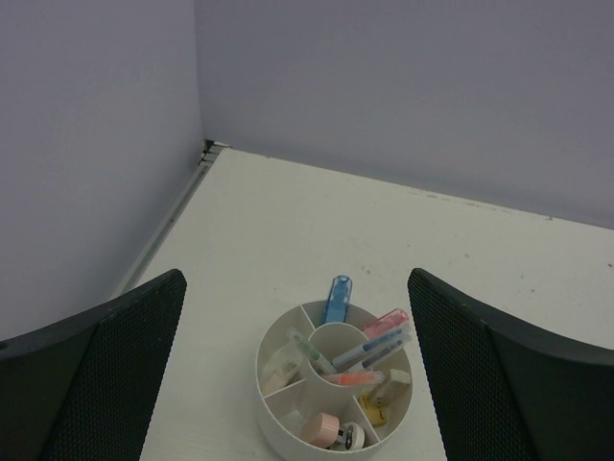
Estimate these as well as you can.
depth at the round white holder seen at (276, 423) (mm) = 308
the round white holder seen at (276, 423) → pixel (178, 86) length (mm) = 534
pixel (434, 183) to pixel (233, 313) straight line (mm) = 490
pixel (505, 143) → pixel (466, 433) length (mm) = 693
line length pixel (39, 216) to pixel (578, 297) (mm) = 729
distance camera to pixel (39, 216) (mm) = 371
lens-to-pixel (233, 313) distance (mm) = 479
